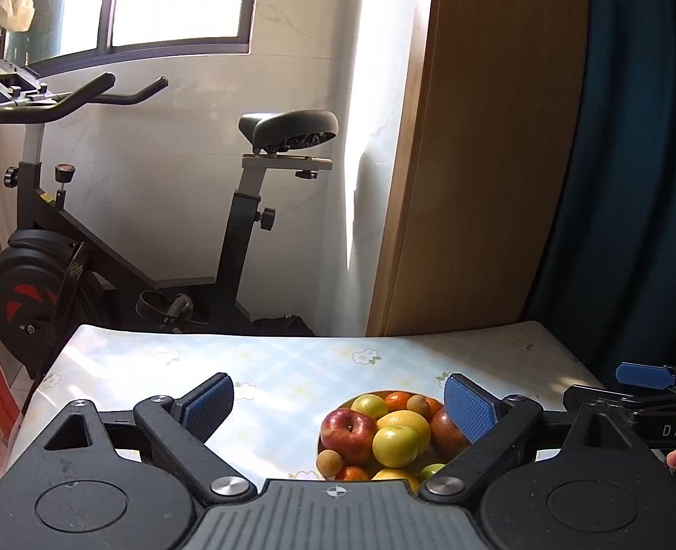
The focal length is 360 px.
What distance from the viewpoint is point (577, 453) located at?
60 mm

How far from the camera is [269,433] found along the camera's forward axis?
413 millimetres

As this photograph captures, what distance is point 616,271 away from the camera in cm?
54.9

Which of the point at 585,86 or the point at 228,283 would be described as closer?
the point at 585,86

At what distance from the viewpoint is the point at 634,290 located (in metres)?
0.51

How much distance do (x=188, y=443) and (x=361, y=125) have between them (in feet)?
2.62

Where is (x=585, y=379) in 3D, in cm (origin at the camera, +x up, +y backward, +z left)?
(-18.6, -53.6, -45.4)

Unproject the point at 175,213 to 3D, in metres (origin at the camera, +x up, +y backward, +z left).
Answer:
(0.197, -1.057, 0.508)

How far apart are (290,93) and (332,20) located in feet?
0.87

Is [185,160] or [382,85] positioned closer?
[382,85]

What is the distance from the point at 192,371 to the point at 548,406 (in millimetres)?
547

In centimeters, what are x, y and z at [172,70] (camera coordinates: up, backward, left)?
(59.5, -85.8, 47.3)

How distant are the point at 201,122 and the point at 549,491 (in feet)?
3.66

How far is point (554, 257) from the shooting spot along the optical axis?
2.113 feet

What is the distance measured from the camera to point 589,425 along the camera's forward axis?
76 millimetres

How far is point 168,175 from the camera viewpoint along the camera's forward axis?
1002mm

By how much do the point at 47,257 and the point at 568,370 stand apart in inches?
47.37

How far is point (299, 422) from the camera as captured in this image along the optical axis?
1.434 ft

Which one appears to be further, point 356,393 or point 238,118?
point 238,118

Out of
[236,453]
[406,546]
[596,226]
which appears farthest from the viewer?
[596,226]

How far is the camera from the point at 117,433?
83 mm

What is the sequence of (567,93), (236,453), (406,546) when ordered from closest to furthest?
(406,546)
(236,453)
(567,93)

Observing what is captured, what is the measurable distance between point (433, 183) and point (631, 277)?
1.390 feet
